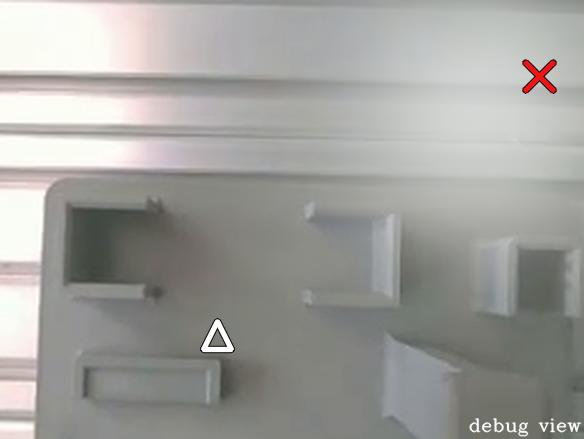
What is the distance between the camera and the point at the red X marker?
386mm.
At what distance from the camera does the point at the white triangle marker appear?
367mm.
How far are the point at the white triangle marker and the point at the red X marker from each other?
173mm.
